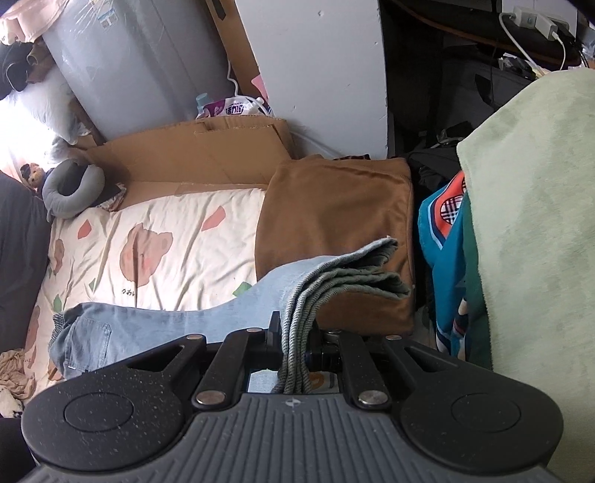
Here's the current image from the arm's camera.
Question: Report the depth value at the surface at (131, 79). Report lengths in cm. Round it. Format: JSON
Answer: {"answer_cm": 56}

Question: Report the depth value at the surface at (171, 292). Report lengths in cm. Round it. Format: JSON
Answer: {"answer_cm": 61}

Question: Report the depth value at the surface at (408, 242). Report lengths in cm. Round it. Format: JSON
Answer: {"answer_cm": 43}

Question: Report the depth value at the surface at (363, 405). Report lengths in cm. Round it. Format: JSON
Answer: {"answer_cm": 5}

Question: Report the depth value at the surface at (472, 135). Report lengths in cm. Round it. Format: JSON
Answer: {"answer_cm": 24}

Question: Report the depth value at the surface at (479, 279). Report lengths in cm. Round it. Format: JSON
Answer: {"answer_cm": 22}

